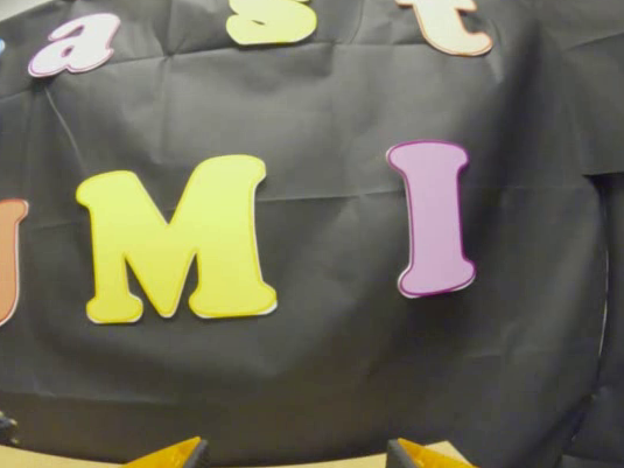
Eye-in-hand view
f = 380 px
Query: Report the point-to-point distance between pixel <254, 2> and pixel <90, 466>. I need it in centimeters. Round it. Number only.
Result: 124
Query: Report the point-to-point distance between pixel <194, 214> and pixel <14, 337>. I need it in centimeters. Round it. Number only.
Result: 48
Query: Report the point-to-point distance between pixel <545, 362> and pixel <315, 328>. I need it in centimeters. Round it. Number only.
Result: 51
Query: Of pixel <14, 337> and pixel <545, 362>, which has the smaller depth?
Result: pixel <14, 337>
